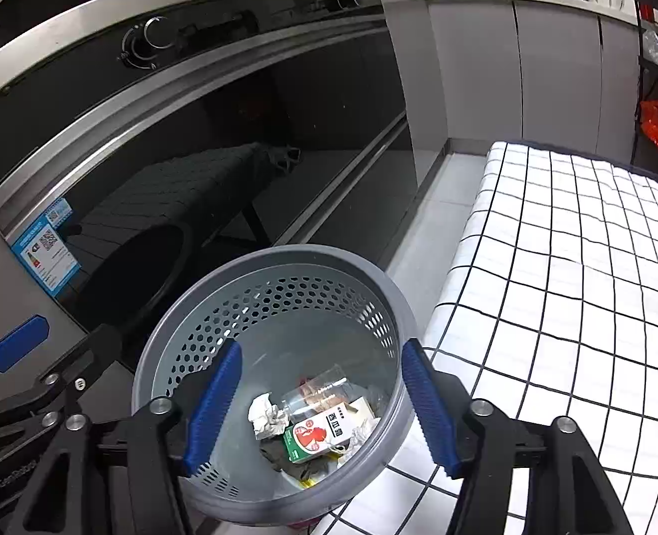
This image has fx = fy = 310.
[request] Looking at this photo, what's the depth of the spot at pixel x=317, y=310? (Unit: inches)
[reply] 14.4 in.
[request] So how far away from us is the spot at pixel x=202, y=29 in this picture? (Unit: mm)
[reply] 265 mm.
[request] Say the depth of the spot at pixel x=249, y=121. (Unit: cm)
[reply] 37.0 cm.
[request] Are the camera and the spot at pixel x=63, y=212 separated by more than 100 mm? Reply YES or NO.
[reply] YES.
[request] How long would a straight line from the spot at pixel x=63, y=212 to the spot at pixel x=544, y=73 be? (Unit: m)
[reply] 1.420 m.
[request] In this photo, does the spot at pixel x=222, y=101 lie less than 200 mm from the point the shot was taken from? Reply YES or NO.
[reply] NO.
